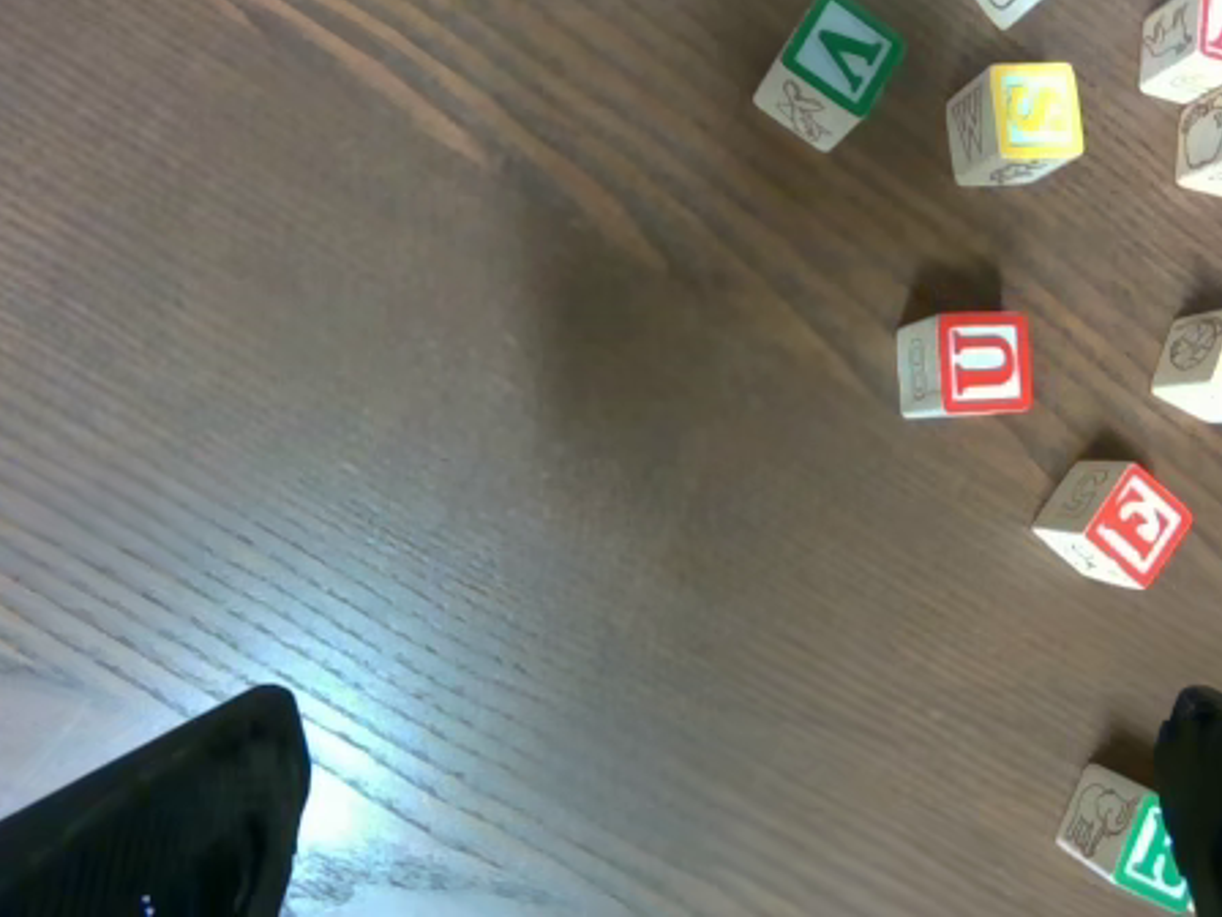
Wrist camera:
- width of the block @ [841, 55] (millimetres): 31
